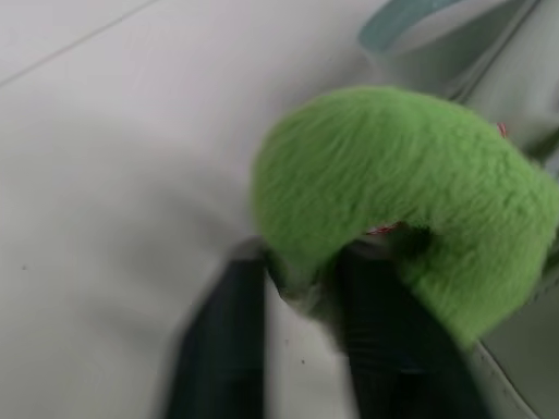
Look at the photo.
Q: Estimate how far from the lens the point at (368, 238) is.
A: 8.1 centimeters or so.
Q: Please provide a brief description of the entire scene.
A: A fuzzy, bright green object with a curved shape is seen close up, with small hints of red near it. Two dark, blurred gripper fingers extend from the bottom edge toward it. The background is a pale surface with a few small dark specks, and pale grey and bluish-green items appear along the right side.
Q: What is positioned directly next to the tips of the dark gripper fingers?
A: A fuzzy green object
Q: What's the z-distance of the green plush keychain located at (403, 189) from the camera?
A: About 6.8 centimeters from the camera.
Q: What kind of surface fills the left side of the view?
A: A smooth, pale grey or white surface
